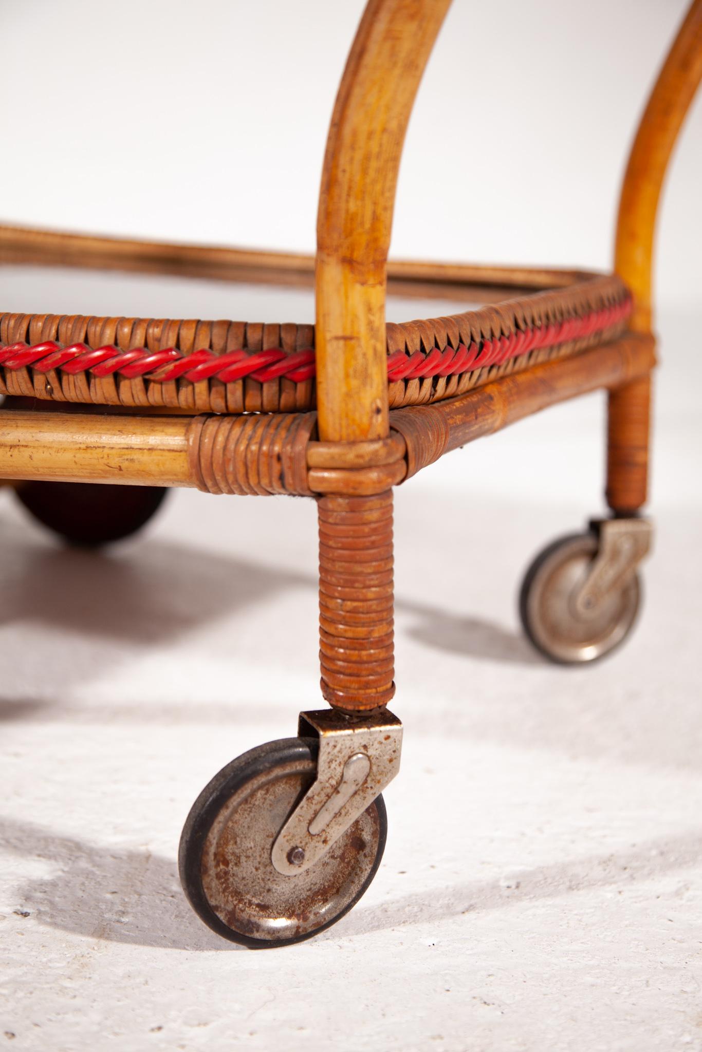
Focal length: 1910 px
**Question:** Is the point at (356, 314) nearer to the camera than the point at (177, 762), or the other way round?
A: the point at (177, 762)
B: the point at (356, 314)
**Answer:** B

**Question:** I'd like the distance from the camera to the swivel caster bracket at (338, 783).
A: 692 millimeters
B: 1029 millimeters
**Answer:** A

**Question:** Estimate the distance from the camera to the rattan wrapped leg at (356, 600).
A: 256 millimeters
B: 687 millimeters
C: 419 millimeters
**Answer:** B

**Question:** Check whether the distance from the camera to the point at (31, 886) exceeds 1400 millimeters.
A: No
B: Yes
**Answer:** A

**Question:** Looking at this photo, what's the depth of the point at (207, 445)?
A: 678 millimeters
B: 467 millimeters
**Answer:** A

